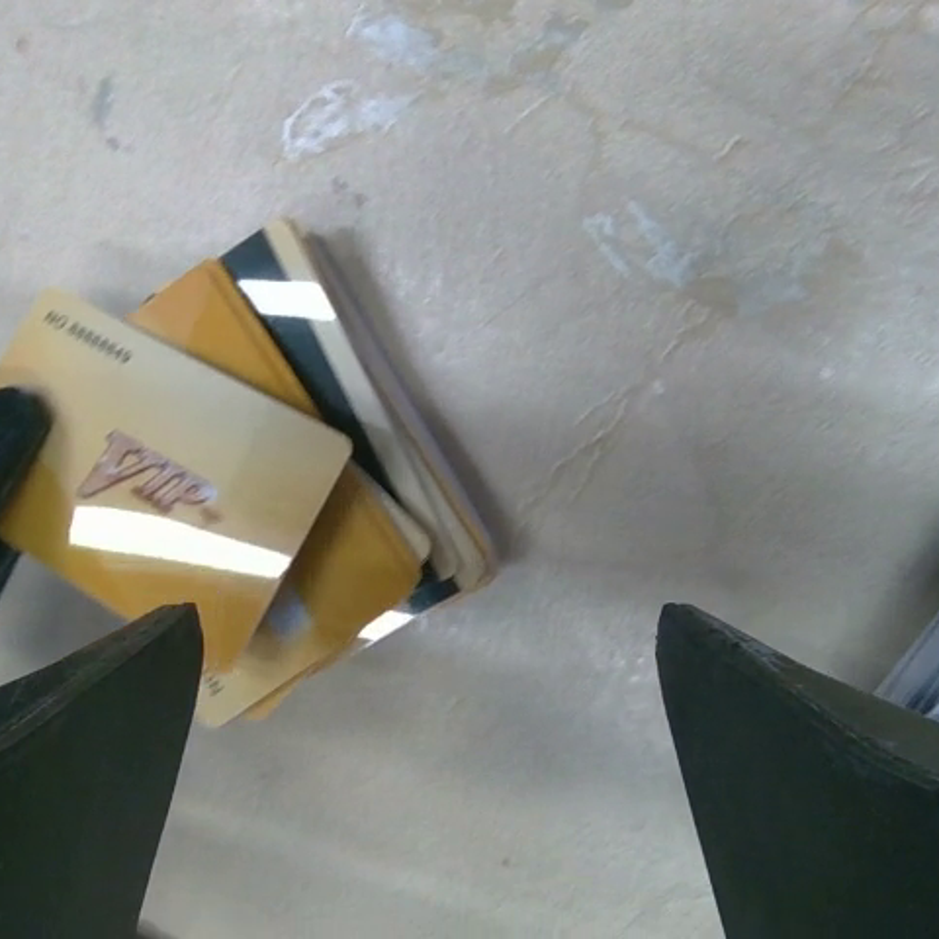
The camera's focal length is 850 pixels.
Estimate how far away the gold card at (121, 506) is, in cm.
18.1
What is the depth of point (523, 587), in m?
0.197
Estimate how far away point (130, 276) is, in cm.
21.6
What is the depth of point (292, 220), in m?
0.182
